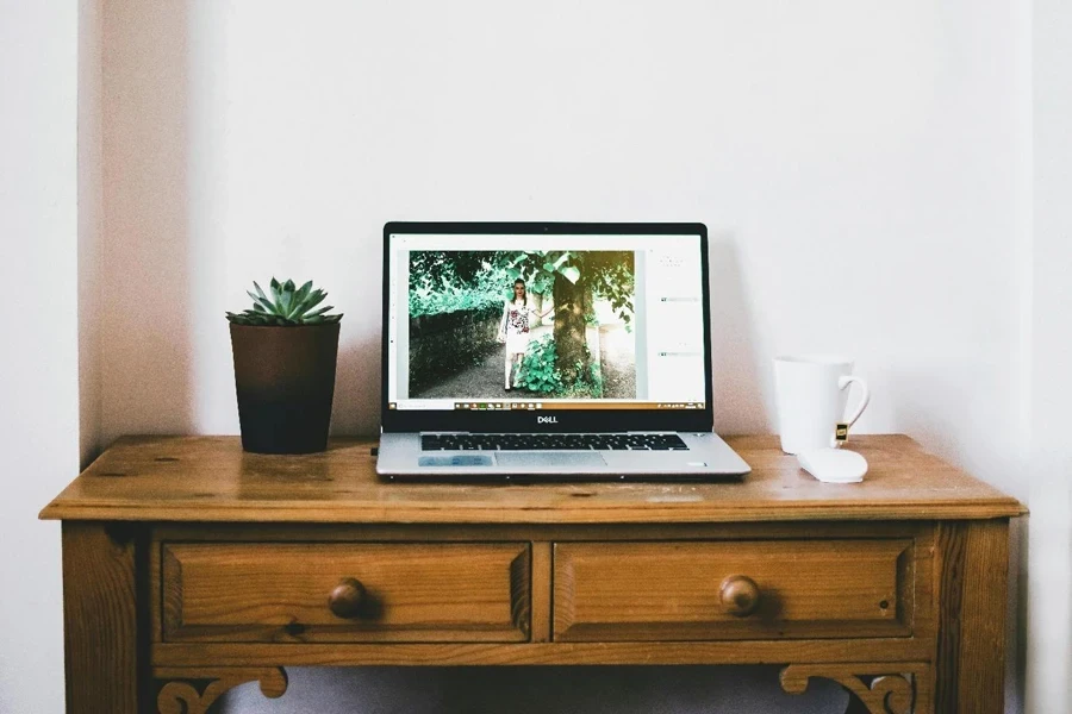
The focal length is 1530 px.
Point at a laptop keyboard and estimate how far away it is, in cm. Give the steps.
Location: (552, 443)
Endpoints: (421, 443), (687, 448)
Size in the image = √((687 − 421)² + (448 − 443)²) = 266 px
True size ≈ 28.3 cm
Depth = focal length × true size ÷ size in the image = 1530 × 28.3 ÷ 266 = 162.8 cm
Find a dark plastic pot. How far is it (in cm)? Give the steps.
Location: (285, 386)
Endpoints: (284, 452), (286, 327)
Size in the image = √((286 − 284)² + (452 − 327)²) = 125 px
True size ≈ 13.3 cm
Depth = focal length × true size ÷ size in the image = 1530 × 13.3 ÷ 125 = 162.8 cm
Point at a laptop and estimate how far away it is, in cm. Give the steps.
Location: (548, 351)
Endpoints: (384, 337), (709, 365)
Size in the image = √((709 − 384)² + (365 − 337)²) = 326 px
True size ≈ 35.7 cm
Depth = focal length × true size ÷ size in the image = 1530 × 35.7 ÷ 326 = 167.5 cm
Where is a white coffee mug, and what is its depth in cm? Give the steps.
Location: (814, 399)
Endpoints: (799, 452), (824, 355)
Size in the image = √((824 − 799)² + (452 − 355)²) = 100 px
True size ≈ 10.8 cm
Depth = focal length × true size ÷ size in the image = 1530 × 10.8 ÷ 100 = 165.2 cm
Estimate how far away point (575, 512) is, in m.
1.450
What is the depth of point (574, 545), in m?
1.470
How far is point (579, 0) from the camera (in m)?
1.742
